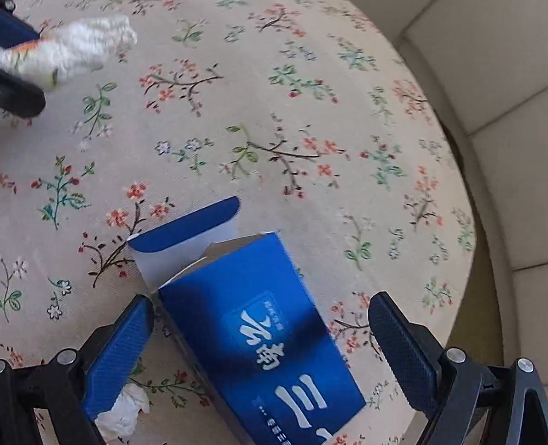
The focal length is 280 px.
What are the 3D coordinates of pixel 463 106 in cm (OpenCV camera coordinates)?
(53.6, -32.2, 61.4)

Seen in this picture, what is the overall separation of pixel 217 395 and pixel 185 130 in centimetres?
14.4

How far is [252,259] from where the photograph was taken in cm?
11.4

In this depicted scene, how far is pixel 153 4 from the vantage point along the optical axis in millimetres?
174

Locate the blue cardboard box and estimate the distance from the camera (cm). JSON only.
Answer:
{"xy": [267, 340], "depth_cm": 10.7}

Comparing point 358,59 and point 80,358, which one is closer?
point 80,358

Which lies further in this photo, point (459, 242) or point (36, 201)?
point (459, 242)

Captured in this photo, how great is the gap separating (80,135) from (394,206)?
21.7cm

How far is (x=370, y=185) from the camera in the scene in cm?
19.1

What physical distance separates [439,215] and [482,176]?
630mm

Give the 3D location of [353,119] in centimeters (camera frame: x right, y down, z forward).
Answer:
(6.1, -7.7, 19.9)

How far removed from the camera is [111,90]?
0.147m

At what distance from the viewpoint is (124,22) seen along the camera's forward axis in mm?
91

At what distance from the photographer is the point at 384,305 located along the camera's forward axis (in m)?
0.098

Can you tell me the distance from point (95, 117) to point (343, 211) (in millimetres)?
169

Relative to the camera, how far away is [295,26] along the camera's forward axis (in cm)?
20.7

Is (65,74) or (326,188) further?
(326,188)

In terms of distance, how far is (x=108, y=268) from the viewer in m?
0.126
